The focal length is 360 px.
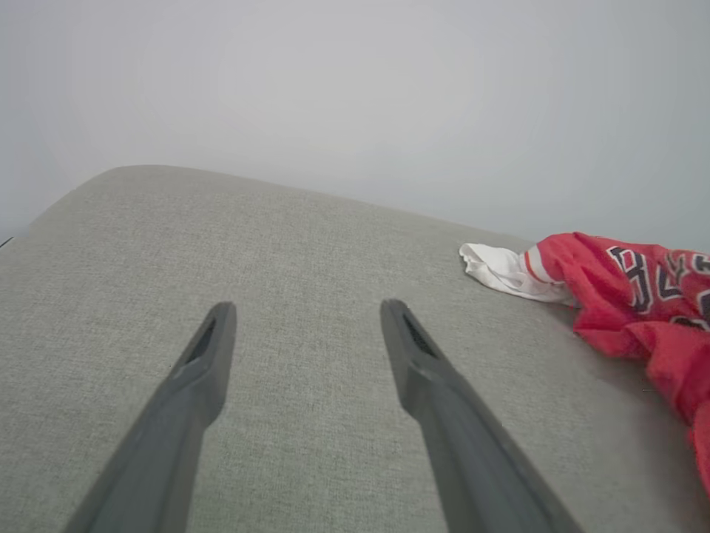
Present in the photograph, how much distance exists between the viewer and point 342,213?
1.298 feet

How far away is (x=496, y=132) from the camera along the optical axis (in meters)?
0.556

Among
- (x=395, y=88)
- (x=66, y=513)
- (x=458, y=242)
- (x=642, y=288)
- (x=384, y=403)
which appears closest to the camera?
(x=66, y=513)

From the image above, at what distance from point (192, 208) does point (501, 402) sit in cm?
31.1

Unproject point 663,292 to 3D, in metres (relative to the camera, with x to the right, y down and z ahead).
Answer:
(0.233, 0.019, 0.297)

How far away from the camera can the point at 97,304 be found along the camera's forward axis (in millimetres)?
234

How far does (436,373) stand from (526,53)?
0.549m

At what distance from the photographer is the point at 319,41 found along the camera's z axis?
18.63 inches

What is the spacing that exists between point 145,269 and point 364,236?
0.663 ft

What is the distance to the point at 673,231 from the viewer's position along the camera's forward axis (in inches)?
26.35

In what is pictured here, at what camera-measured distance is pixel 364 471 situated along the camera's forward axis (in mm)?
199

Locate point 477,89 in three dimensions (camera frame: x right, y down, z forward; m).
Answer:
(0.168, -0.245, 0.518)

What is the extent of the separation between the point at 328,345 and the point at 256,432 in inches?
2.92

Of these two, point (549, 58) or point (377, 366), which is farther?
point (549, 58)

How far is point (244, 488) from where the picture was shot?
17.8 cm

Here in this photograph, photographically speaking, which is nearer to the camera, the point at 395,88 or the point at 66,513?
the point at 66,513

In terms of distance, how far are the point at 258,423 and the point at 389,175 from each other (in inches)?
18.64

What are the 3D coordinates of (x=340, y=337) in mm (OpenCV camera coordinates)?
(-11, 50, 258)

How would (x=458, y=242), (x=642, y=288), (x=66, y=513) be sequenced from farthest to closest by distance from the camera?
(x=458, y=242) → (x=642, y=288) → (x=66, y=513)

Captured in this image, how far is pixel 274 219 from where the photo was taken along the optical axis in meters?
0.358

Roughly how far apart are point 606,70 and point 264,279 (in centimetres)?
53.6

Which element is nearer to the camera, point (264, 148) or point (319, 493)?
point (319, 493)

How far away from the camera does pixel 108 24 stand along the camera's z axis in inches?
17.62
